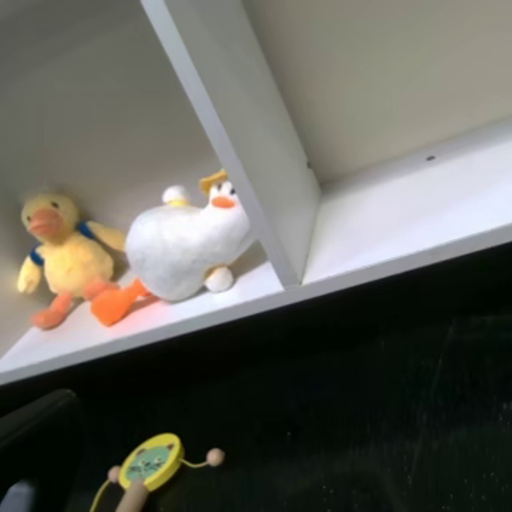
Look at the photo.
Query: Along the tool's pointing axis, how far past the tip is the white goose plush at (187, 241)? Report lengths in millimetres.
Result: Roughly 239 millimetres
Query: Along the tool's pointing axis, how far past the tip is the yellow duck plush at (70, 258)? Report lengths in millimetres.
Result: Roughly 322 millimetres
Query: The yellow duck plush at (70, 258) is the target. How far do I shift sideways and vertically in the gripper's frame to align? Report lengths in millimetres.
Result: Left: 234 millimetres, then down: 134 millimetres
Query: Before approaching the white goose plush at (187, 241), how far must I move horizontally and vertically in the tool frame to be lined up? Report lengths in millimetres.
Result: Left: 93 millimetres, then down: 74 millimetres
